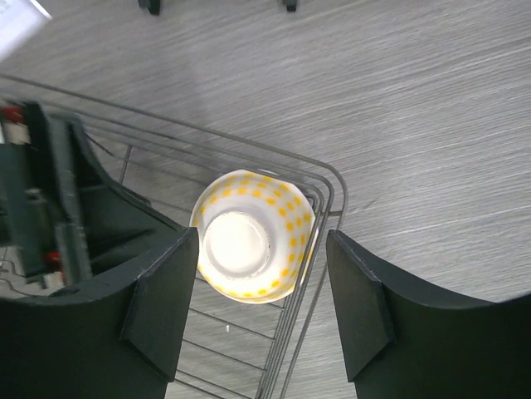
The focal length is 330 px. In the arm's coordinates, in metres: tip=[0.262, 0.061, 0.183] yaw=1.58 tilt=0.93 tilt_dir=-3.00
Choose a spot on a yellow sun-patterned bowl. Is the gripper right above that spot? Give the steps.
Yellow sun-patterned bowl: pixel (253, 219)
Going straight down, the gripper lands at: (287, 228)
Gap right in the picture ≈ -0.024 m
Gap up in the picture ≈ 0.007 m
Picture right, in the arm's axes = (cos(yaw), sin(yaw)) = (cos(1.58), sin(1.58)) = (-0.009, 1.000)
Picture up, in the arm's axes = (-sin(yaw), cos(yaw)) = (-1.000, -0.009)
Move = gap right × picture right + gap up × picture up = -0.024 × (-0.009, 1.000) + 0.007 × (-1.000, -0.009) = (-0.007, -0.024) m
New position = tip + move = (0.262, 0.061) + (-0.007, -0.024) = (0.255, 0.037) m
Length of the move = √((-0.007)² + (-0.024)²) = 0.025 m
Lined up (within 0.02 m)? 0.025 ≥ 0.02, so no
